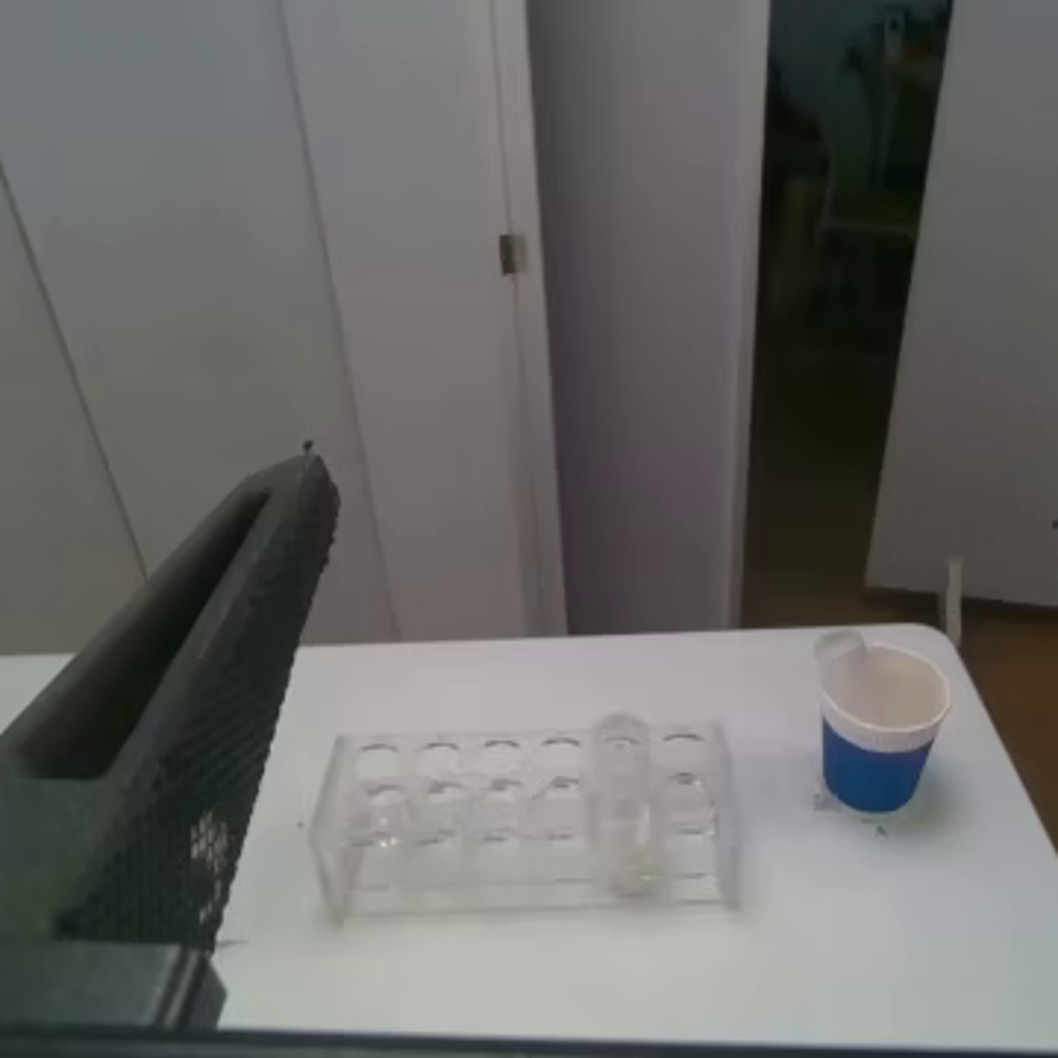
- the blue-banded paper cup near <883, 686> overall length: 103 mm
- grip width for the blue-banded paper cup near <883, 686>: 68 mm
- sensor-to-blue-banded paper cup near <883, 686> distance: 588 mm
